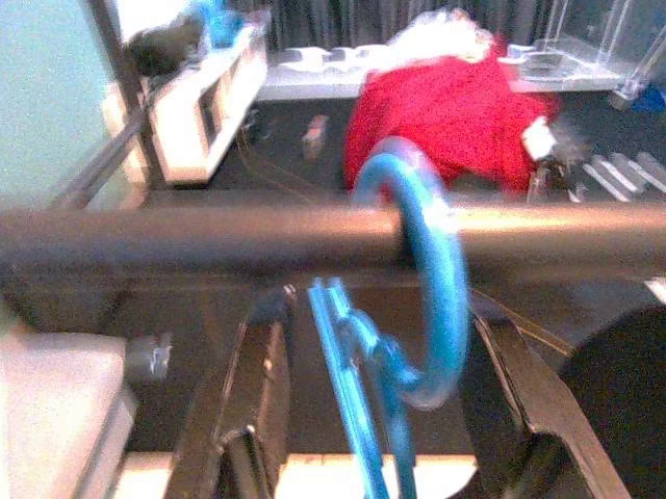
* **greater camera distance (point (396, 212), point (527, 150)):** Point (527, 150).
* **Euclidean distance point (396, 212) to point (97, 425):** 0.839 m.
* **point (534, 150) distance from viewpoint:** 1.067 m.
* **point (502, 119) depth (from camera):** 1.132 m.
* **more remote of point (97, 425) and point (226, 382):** Point (97, 425).
